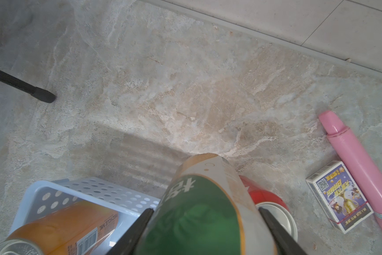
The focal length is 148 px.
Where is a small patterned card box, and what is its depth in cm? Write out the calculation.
Location: (338, 196)
Opposite edges: (322, 207), (357, 185)
Apparent size = sqrt((357 - 322)^2 + (207 - 185)^2) = 41 px
True size ≈ 6.5 cm
Depth = focal length * true size / apparent size = 148 * 6.5 / 41 = 23.5 cm
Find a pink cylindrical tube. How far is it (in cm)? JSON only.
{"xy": [366, 174], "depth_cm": 23.2}
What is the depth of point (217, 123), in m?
0.266
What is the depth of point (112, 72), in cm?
27.4
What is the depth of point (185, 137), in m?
0.263
